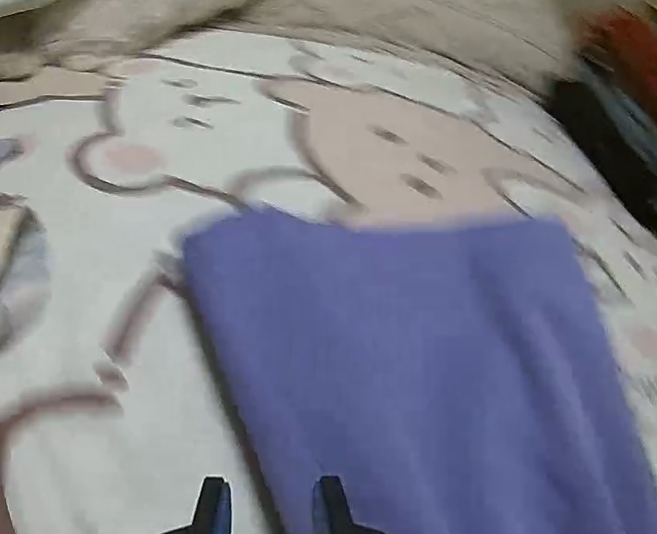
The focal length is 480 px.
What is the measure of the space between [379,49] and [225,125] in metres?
0.387

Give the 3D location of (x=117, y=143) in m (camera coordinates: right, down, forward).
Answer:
(-0.167, -0.108, 0.359)

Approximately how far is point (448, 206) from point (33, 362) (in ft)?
1.088

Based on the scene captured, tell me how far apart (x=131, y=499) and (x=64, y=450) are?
0.125 ft

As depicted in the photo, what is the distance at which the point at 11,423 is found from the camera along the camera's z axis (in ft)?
0.558

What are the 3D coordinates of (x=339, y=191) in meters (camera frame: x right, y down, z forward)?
(0.009, -0.059, 0.370)

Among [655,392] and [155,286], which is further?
[655,392]

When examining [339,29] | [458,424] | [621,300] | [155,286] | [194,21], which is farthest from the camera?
[339,29]

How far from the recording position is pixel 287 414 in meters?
0.194

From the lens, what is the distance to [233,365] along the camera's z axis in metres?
0.210

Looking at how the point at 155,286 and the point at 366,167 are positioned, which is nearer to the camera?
the point at 155,286

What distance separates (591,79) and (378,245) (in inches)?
22.81

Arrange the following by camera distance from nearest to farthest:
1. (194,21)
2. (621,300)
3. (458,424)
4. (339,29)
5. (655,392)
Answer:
1. (458,424)
2. (655,392)
3. (621,300)
4. (194,21)
5. (339,29)

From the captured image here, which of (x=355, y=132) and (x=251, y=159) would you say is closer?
(x=251, y=159)

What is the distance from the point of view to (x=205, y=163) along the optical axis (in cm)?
36.0

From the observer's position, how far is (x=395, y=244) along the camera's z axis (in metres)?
0.293

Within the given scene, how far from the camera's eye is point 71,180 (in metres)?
0.313

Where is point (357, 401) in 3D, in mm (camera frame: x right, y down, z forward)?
(13, 57, 200)

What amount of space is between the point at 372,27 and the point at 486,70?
20.9 cm

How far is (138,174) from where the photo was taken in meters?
0.332

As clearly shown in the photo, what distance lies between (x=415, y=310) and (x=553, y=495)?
120 mm

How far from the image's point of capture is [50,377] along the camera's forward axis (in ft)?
0.641

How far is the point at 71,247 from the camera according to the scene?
264 mm
